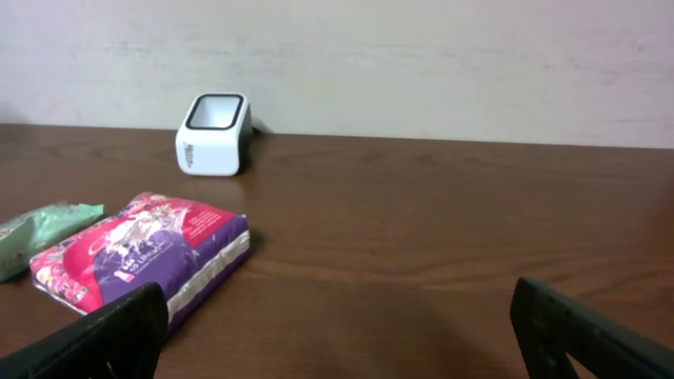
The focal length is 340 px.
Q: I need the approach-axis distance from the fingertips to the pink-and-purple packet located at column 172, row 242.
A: roughly 15.8 centimeters
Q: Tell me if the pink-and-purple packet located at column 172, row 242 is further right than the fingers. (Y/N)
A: N
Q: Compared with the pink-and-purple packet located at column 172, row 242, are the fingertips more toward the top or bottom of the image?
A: bottom
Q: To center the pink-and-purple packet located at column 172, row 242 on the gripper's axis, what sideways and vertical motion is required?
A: left 13.1 centimeters and down 8.3 centimeters
